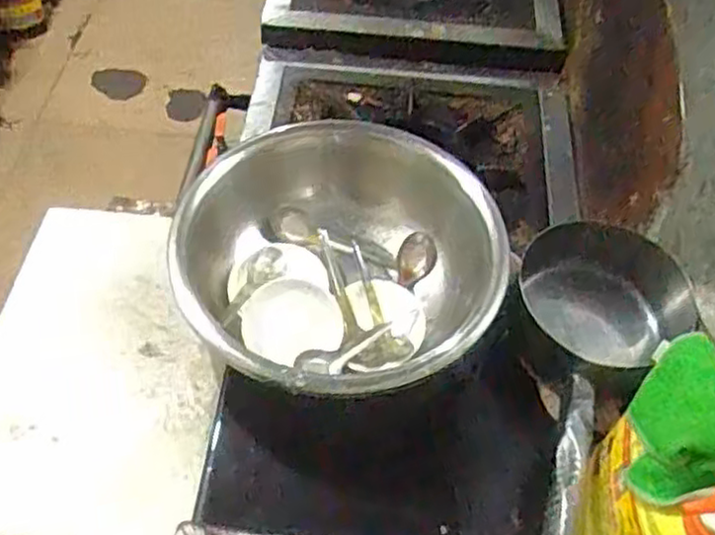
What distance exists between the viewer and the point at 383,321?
84.7 centimetres

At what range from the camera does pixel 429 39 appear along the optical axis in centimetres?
149.6

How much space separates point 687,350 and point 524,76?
3.301 ft

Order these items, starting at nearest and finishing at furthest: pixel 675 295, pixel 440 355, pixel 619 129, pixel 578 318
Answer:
pixel 440 355 → pixel 675 295 → pixel 578 318 → pixel 619 129

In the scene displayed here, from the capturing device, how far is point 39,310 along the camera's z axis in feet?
3.300

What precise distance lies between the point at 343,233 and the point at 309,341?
0.569 ft

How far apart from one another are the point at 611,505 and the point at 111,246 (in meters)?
0.686

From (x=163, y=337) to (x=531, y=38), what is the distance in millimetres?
1014

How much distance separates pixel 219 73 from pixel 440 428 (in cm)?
122.1

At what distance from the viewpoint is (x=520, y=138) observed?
4.900 feet

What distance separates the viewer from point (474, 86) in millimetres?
1507

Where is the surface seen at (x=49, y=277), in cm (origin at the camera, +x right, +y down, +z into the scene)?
(-42.3, 1.4, 101.2)

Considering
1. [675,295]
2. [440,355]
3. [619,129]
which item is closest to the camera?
[440,355]

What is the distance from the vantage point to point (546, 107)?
148.8 centimetres

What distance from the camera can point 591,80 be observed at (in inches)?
57.67

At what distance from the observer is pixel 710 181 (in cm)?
79.6

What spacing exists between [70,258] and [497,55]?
93.0 centimetres

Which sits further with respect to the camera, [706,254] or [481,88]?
[481,88]

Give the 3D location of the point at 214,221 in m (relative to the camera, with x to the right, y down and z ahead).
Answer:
(-0.182, -0.058, 0.940)

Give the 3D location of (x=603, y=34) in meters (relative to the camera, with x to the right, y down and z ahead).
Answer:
(0.474, -0.449, 1.429)

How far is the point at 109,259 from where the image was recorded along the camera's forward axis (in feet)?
3.271

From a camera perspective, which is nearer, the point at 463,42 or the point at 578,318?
the point at 578,318

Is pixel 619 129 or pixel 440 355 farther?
pixel 619 129
